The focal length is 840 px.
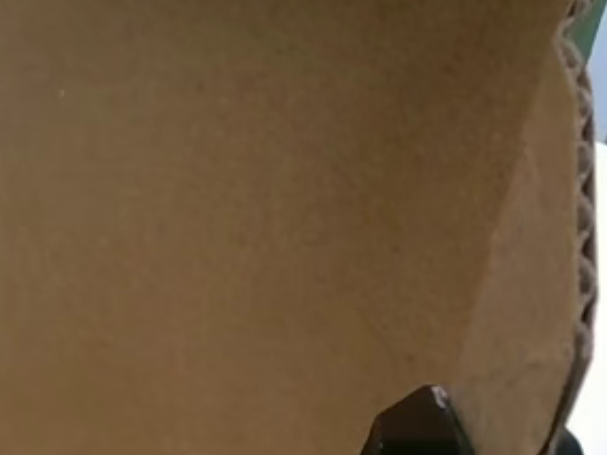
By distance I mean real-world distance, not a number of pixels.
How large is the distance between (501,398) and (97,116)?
0.081 m

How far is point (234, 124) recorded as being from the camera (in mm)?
115

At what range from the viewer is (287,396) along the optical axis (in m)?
0.130

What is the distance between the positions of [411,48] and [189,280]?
0.055 meters

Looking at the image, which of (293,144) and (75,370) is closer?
(293,144)

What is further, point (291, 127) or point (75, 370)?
point (75, 370)

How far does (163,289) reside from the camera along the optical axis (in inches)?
5.38

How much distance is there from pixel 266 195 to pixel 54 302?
2.32 inches

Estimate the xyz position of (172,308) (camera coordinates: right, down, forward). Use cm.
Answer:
(-2.1, 1.3, 13.8)

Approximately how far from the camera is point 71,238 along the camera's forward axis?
14.5cm

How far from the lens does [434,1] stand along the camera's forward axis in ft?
0.306

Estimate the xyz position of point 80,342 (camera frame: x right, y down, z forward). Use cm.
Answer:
(-4.1, 2.2, 15.7)

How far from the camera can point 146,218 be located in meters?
0.132

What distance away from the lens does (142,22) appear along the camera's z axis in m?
0.118

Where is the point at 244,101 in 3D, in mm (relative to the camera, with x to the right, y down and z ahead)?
(-7, -16, 113)

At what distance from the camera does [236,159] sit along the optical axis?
117mm

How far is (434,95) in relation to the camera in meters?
0.097

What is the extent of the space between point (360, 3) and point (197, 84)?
2.8 centimetres
